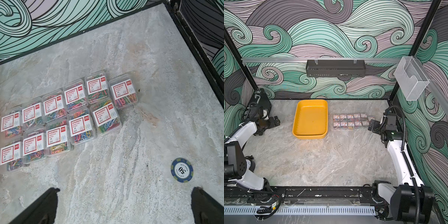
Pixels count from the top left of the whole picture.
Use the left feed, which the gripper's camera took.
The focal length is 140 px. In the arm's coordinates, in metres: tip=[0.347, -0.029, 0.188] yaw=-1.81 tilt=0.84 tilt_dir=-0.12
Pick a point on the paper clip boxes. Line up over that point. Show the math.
Paper clip boxes: at (80, 126)
Where the gripper would land: (134, 182)
Offset right in the picture ~ -0.110 m
Offset up in the picture ~ 0.104 m
Picture right, in the arm's axes = (cos(yaw), sin(yaw)) = (cos(-1.81), sin(-1.81)) = (-0.237, -0.972)
Picture up, in the arm's axes = (-sin(yaw), cos(yaw)) = (0.972, -0.237)
Move = offset right * picture right + offset up * picture up = -0.110 * (-0.237, -0.972) + 0.104 * (0.972, -0.237) = (0.127, 0.082) m
New position = tip + move = (0.347, -0.029) + (0.127, 0.082) = (0.474, 0.053) m
Distance to move = sqrt(0.127**2 + 0.082**2) = 0.151 m
Already lined up (within 0.02 m)? 0.151 >= 0.02, so no
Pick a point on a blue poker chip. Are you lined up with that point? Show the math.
Blue poker chip: at (181, 170)
Where the gripper would land: (134, 182)
Offset right in the picture ~ 0.091 m
Offset up in the picture ~ 0.021 m
Picture right, in the arm's axes = (cos(yaw), sin(yaw)) = (cos(-1.81), sin(-1.81)) = (-0.237, -0.972)
Picture up, in the arm's axes = (-sin(yaw), cos(yaw)) = (0.972, -0.237)
Move = offset right * picture right + offset up * picture up = 0.091 * (-0.237, -0.972) + 0.021 * (0.972, -0.237) = (-0.001, -0.093) m
New position = tip + move = (0.347, -0.029) + (-0.001, -0.093) = (0.346, -0.122) m
Distance to move = sqrt((-0.001)**2 + (-0.093)**2) = 0.093 m
Lined up (within 0.02 m)? 0.093 >= 0.02, so no
